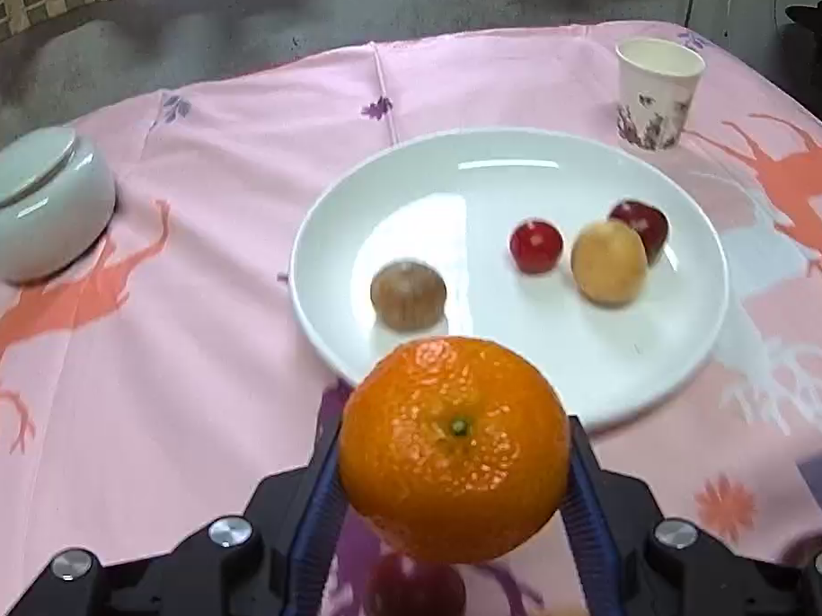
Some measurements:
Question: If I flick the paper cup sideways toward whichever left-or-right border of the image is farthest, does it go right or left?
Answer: Left.

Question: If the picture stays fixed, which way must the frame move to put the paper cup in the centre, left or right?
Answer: Right.

